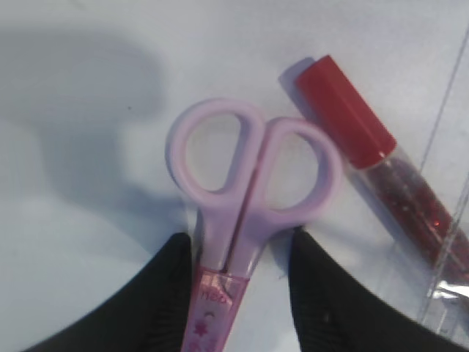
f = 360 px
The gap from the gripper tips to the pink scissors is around 14 millimetres.
